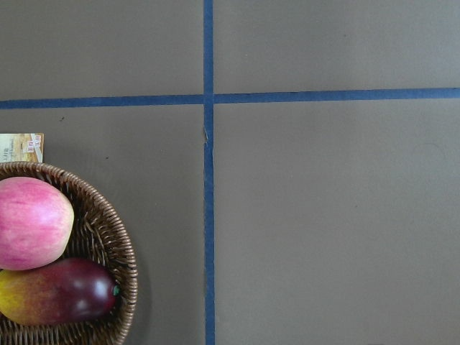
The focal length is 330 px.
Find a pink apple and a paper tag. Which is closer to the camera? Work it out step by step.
Pink apple: at (36, 212), depth ≈ 27.8 cm
Paper tag: at (24, 146), depth ≈ 35.7 cm
Comparison: 27.8 < 35.7
Answer: pink apple
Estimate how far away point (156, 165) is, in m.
0.353
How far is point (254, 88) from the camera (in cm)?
34.6
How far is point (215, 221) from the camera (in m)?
0.350
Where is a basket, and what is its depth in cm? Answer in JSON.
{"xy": [99, 238], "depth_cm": 33.4}
